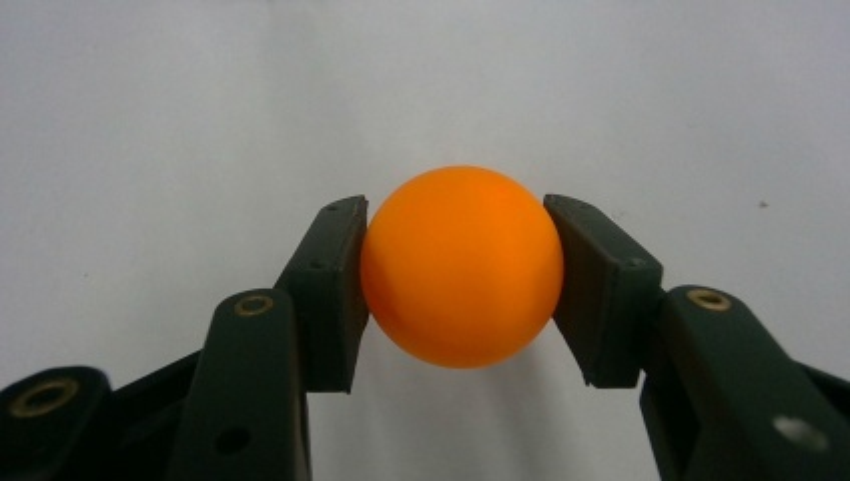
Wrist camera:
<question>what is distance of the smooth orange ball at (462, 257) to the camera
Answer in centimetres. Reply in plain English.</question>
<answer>From the lens, the smooth orange ball at (462, 257) is about 8.3 centimetres away.</answer>
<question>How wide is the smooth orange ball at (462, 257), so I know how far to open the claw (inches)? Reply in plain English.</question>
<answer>The smooth orange ball at (462, 257) is roughly 1.6 inches across.</answer>
